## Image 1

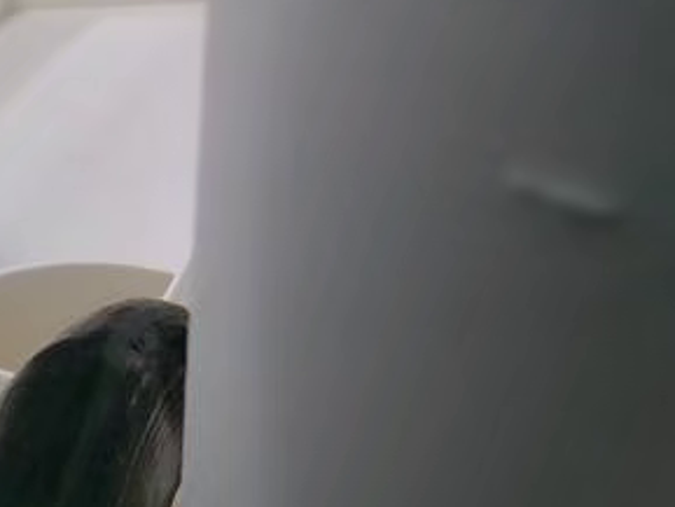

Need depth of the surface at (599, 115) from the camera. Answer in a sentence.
Looking through the camera, the surface at (599, 115) is about 4.0 cm away.
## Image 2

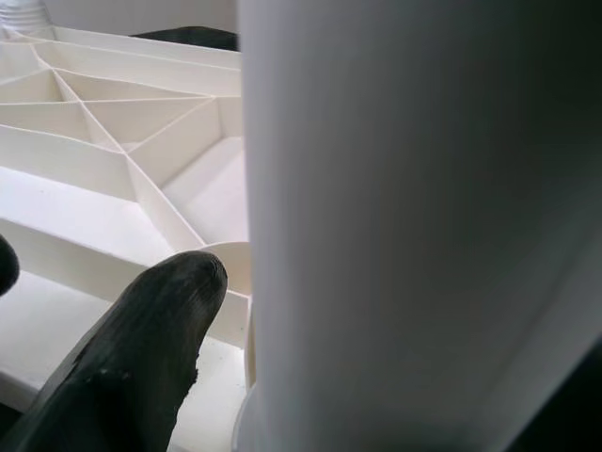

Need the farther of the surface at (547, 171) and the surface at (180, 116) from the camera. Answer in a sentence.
From the camera's viewpoint, the farther of the surface at (547, 171) and the surface at (180, 116) is the surface at (180, 116).
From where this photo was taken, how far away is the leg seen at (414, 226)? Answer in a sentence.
The photo places the leg seen at (414, 226) at a depth of 5.1 cm.
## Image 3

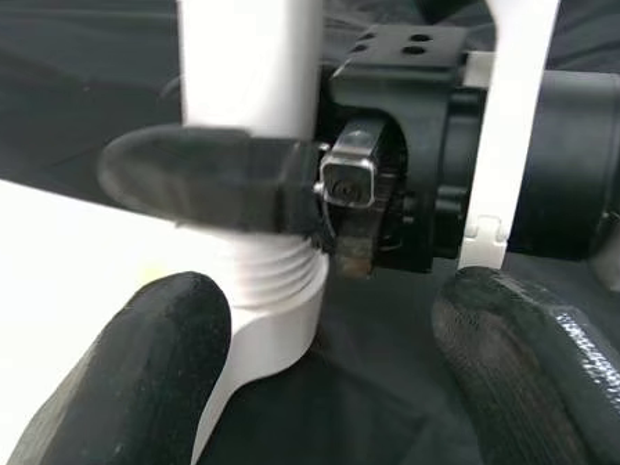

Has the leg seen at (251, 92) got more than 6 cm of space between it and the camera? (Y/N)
Y
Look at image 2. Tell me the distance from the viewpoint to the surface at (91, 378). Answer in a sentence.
The depth of the surface at (91, 378) is 5.5 cm.
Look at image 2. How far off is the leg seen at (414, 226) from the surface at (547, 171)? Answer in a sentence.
The surface at (547, 171) and the leg seen at (414, 226) are 1.7 cm apart.
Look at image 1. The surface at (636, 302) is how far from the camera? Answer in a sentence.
The camera sees the surface at (636, 302) at a depth of 4.3 cm.
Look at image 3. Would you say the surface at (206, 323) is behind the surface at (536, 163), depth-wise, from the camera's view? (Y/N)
N
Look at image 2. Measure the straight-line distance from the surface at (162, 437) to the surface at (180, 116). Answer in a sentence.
From the surface at (162, 437) to the surface at (180, 116) it is 23.7 cm.
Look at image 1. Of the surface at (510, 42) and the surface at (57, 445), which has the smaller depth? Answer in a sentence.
For the surface at (510, 42) versus the surface at (57, 445), closer to the camera is the surface at (510, 42).
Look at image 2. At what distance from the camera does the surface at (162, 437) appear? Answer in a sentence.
The distance between the camera and the surface at (162, 437) comes out to 6.3 cm.
